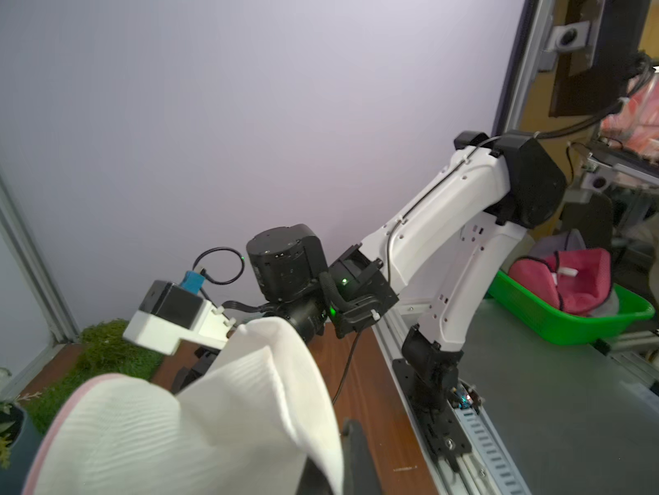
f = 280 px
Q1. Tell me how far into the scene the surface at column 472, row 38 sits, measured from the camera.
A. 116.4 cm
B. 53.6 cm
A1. B

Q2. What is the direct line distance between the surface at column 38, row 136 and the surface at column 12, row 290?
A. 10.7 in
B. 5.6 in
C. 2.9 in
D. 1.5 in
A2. A

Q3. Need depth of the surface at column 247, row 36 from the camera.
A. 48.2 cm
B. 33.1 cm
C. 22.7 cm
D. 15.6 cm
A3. A

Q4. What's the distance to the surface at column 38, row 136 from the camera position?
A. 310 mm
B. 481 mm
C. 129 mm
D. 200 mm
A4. B

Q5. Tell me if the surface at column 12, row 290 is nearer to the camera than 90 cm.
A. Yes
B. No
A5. A

